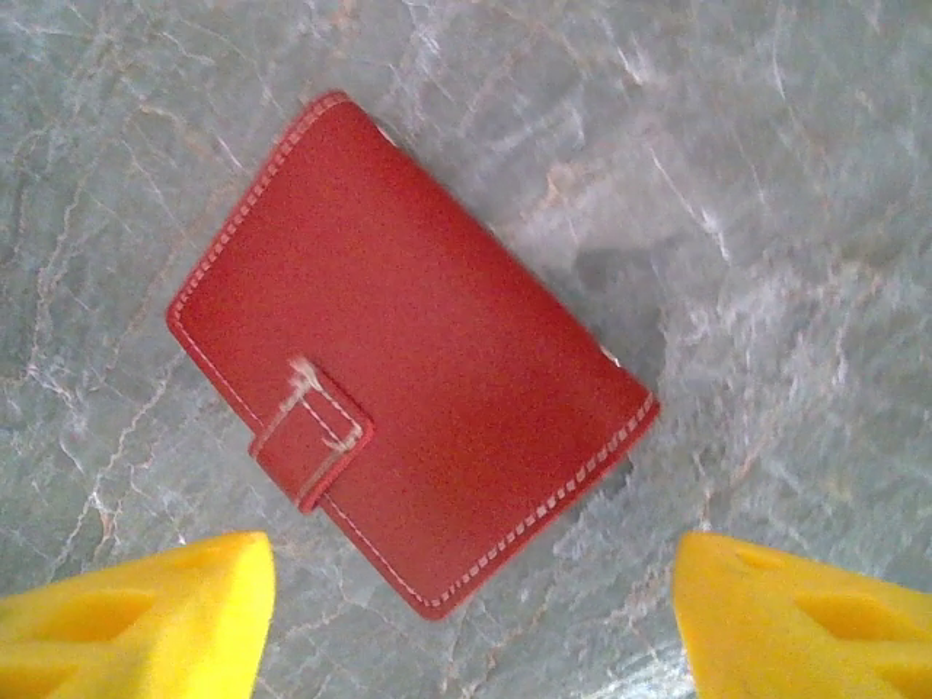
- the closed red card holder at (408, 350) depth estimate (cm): 12.8
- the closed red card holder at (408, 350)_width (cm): 10.3
